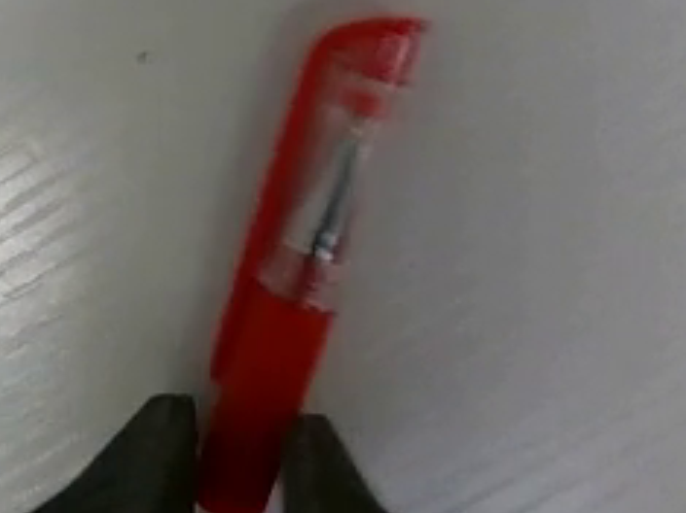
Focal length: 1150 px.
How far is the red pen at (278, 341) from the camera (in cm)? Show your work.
Actual size ~ 1.3 cm
Opposite edges: (221, 323), (318, 354)
Apparent size = sqrt((318 - 221)**2 + (354 - 323)**2) = 102 px
Depth = focal length * actual size / apparent size = 1150 * 1.3 / 102 = 14.7 cm
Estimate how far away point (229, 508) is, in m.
0.150
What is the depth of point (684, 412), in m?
0.155
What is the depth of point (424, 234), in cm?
14.7
